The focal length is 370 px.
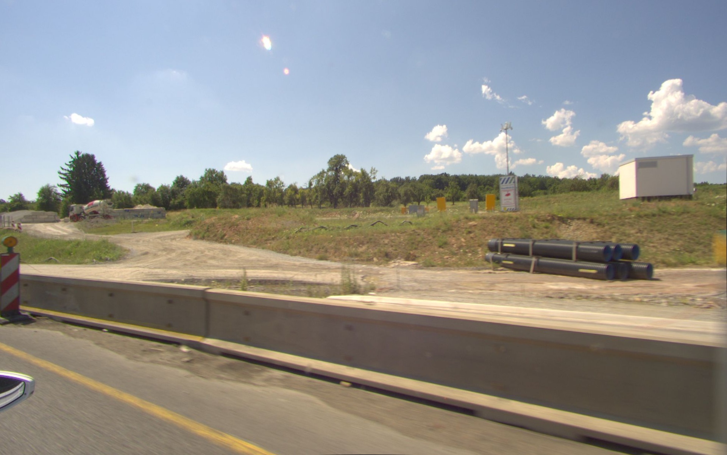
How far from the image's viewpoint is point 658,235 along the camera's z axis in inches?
865

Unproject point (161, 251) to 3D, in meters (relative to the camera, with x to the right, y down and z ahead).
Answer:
(-14.09, 1.11, 25.92)

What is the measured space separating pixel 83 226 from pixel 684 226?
60650 mm

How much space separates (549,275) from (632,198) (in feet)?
57.0

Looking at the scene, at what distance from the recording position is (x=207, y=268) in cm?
1846

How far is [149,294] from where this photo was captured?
5634 millimetres

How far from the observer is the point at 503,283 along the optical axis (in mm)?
14784

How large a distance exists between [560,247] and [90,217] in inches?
2481

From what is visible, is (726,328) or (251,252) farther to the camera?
(251,252)

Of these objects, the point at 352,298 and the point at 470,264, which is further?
the point at 470,264

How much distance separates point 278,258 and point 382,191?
57668 mm

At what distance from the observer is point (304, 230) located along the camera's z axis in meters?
29.4

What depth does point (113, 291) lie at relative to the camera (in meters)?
6.09

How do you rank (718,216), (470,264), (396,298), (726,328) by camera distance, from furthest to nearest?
1. (718,216)
2. (470,264)
3. (396,298)
4. (726,328)

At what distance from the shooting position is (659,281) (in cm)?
1504

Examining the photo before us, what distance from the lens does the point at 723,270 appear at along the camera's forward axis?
17.8m

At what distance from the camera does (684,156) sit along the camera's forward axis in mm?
27289

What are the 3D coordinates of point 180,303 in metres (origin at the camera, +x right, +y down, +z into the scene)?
(-2.62, 0.95, 5.31)

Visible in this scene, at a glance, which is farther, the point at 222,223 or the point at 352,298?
the point at 222,223

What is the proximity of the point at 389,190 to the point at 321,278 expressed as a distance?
65.9 metres

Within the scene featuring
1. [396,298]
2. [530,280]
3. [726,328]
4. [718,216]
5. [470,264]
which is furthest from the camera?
[718,216]

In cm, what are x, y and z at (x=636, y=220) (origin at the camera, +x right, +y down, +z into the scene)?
(1692, -80, 2309)

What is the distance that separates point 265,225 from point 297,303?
2437 cm
